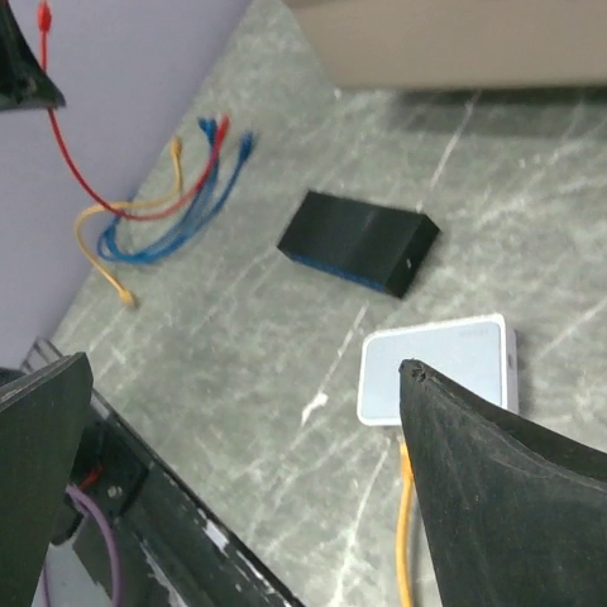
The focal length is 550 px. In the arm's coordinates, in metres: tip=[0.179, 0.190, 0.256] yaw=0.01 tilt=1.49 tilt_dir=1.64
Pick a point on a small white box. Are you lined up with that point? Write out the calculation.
Small white box: pixel (465, 347)
Where the gripper would land if lowered straight down: (543, 526)
Gap right in the image ≈ -0.011 m
Gap up in the image ≈ 0.108 m
Image right, in the arm's axes = (cos(yaw), sin(yaw)) = (cos(0.01), sin(0.01)) = (1.000, 0.010)
Image up, in the arm's axes = (-sin(yaw), cos(yaw)) = (-0.010, 1.000)
Move = gap right × image right + gap up × image up = -0.011 × (1.000, 0.010) + 0.108 × (-0.010, 1.000) = (-0.012, 0.108) m
Goal = tip + move = (0.179, 0.190) + (-0.012, 0.108) = (0.167, 0.298) m
Length of the move = √((-0.012)² + 0.108²) = 0.109 m
Lined up (within 0.02 m)? 0.109 ≥ 0.02, so no
